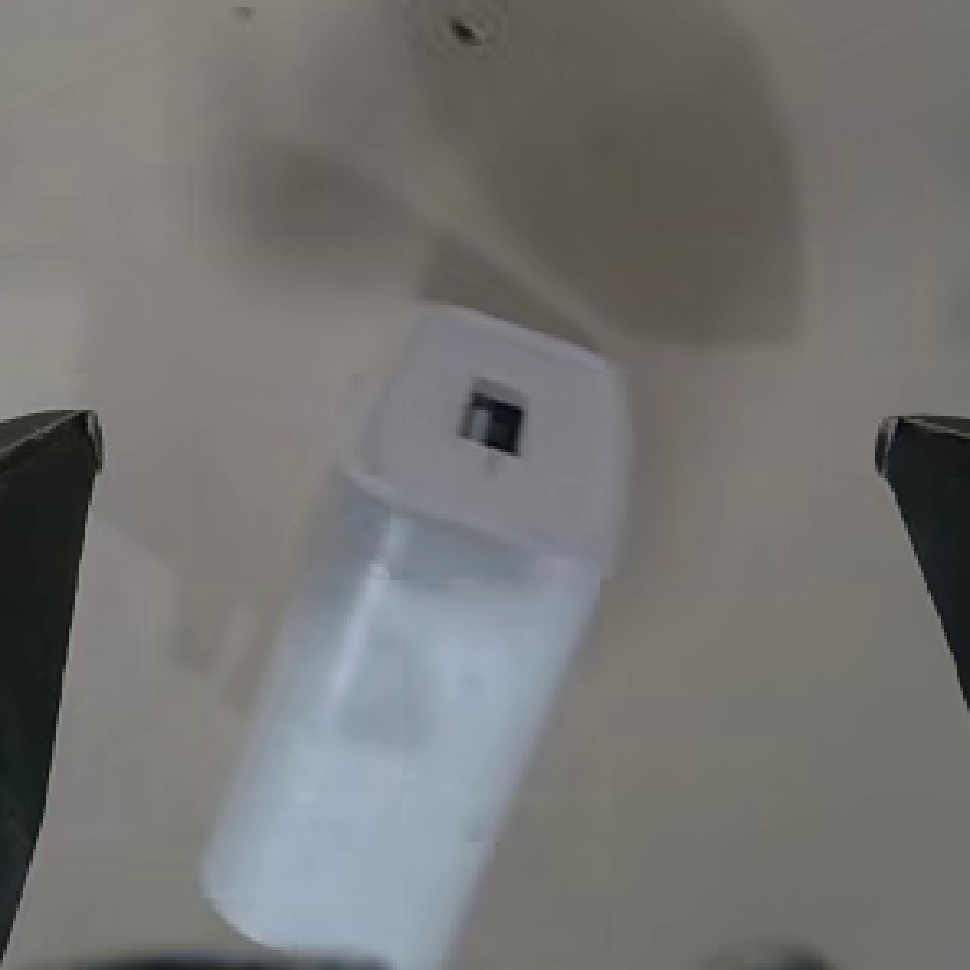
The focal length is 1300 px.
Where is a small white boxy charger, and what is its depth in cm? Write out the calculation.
Pixel: (463, 542)
Opposite edges: (292, 603), (554, 688)
Size in pixels = sqrt((554 - 292)^2 + (688 - 603)^2) = 275 px
Physical size ≈ 2.4 cm
Distance = focal length * physical size / size in pixels = 1300 * 2.4 / 275 = 11.3 cm
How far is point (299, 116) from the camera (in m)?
0.131
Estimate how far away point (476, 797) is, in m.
0.115
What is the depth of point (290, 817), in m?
0.118
